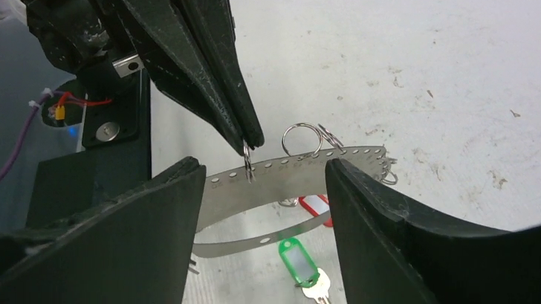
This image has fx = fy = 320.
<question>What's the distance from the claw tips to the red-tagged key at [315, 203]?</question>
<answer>About 19.3 cm</answer>
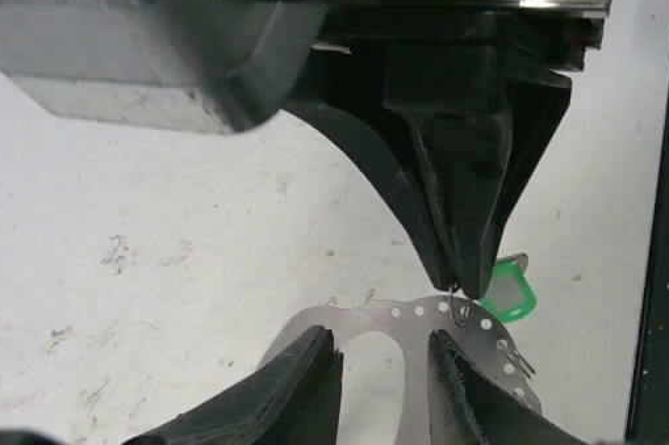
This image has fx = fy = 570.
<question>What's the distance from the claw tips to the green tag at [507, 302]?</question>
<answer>About 9.3 cm</answer>
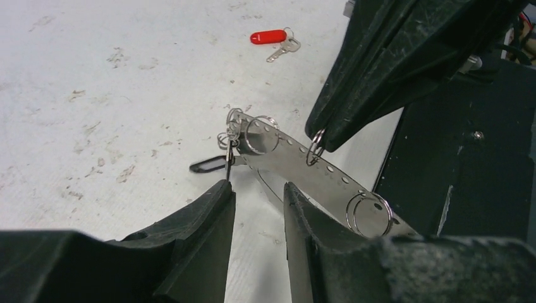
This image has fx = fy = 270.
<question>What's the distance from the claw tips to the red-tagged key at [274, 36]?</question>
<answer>About 27.3 cm</answer>
